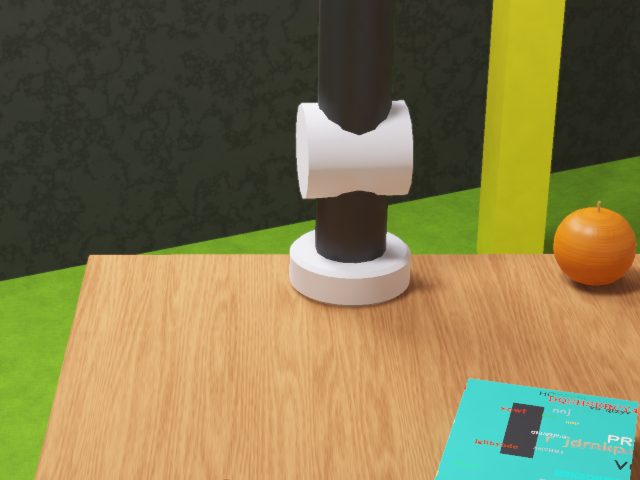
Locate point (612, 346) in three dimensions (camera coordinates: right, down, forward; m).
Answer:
(0.256, 0.093, 1.280)

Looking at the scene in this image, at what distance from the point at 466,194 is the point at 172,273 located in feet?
8.862

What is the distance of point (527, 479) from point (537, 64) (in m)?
2.322

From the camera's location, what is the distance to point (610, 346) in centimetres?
128.0

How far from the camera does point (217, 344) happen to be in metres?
1.271

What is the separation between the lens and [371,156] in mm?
1293

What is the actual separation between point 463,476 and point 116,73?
2.534m

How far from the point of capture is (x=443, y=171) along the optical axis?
13.139ft

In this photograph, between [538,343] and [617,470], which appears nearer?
[617,470]

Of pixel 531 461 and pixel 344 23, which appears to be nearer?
pixel 531 461

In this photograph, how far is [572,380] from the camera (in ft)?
4.016

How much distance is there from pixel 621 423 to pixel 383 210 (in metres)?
0.336

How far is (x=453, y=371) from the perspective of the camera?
4.050 ft

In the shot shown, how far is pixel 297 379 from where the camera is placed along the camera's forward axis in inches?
47.94

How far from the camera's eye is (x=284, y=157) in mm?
3744

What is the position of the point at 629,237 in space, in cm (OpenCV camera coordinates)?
(28.8, -0.2, 136.0)

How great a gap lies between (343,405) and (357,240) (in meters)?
0.204

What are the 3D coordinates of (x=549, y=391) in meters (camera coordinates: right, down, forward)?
(0.179, 0.118, 1.142)

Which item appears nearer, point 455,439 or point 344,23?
point 455,439

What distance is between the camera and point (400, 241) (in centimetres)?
139.0

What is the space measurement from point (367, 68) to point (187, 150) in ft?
7.756
